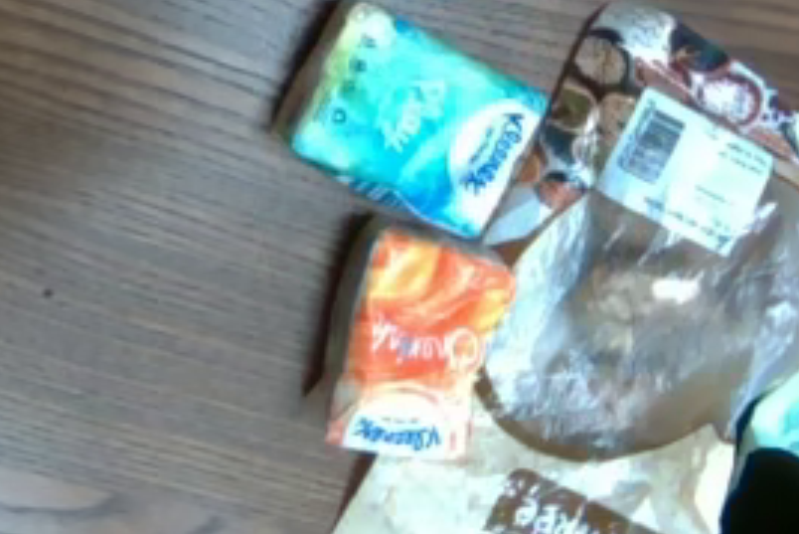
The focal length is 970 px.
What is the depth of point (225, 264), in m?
0.335
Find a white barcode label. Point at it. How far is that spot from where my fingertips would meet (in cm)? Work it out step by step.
Where the fingertips would meet: at (248, 492), depth ≈ 9.5 cm
White barcode label: at (687, 171), depth ≈ 32.6 cm
Forward = object depth − fingertip depth = 32.6 − 9.5 = 23.1 cm
Right of the fingertips ≈ 14.5 cm
Down from the fingertips ≈ -2.6 cm
Total distance = √(forward² + right² + down²) = √(23.1² + 14.5² + (-2.6)²) = 27.4 cm
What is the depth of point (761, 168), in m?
0.324
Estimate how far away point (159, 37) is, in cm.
31.6
